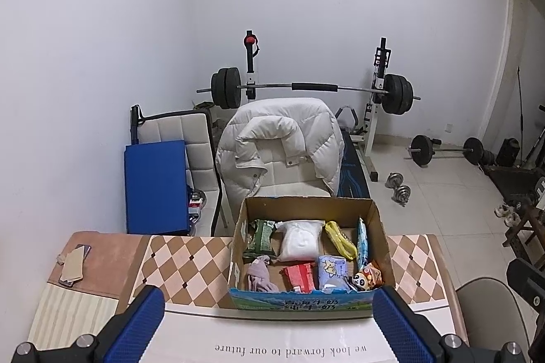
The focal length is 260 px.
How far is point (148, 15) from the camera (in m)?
0.951
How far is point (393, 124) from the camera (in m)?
2.144
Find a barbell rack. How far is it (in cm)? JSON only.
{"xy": [310, 88], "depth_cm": 166.4}
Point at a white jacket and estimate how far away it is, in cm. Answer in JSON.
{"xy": [324, 135], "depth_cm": 110.0}
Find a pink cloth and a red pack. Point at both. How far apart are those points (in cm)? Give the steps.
Pink cloth: pixel (259, 277), depth ~ 54.8 cm
Red pack: pixel (300, 277), depth ~ 55.5 cm
Gap across the image ~ 9.3 cm
Depth gap = 55.5 - 54.8 = 0.7 cm
Straight-line distance = sqrt(gap across the image**2 + depth gap**2) = sqrt(9.3**2 + 0.7**2) = 9.3 cm
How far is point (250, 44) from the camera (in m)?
1.471
